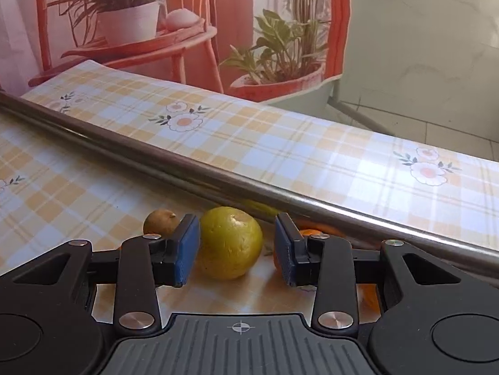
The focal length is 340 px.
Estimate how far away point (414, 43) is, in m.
1.078
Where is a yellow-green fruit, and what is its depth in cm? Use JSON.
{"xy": [230, 237], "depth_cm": 20.0}
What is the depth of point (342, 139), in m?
0.349
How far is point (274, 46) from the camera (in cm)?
93.9
